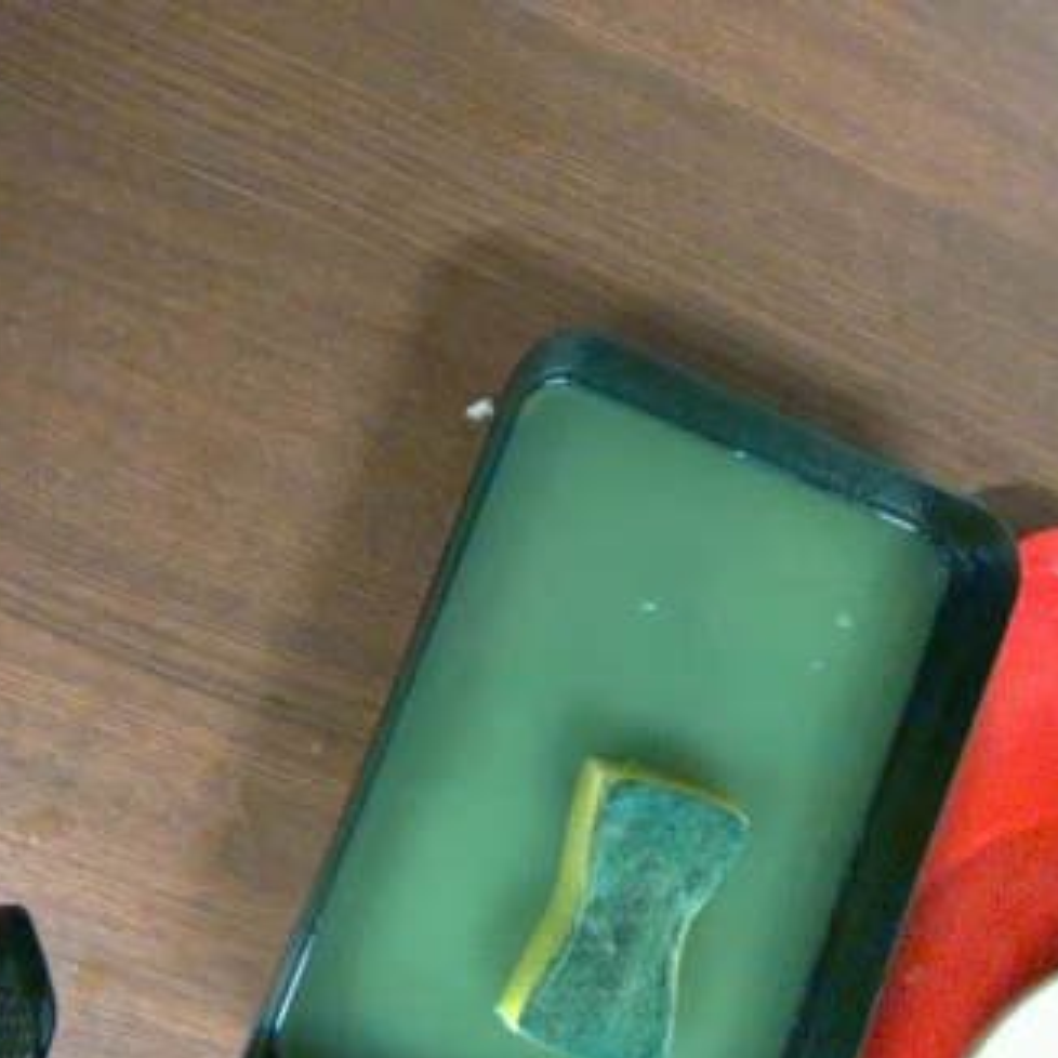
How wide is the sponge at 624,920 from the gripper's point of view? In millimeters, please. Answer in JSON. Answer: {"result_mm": 47}
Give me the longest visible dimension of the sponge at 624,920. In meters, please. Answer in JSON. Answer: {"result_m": 0.095}
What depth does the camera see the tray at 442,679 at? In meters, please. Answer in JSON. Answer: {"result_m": 0.359}
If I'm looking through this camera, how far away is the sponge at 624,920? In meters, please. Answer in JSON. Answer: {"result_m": 0.343}
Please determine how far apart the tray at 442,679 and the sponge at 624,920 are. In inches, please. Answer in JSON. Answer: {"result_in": 3.9}
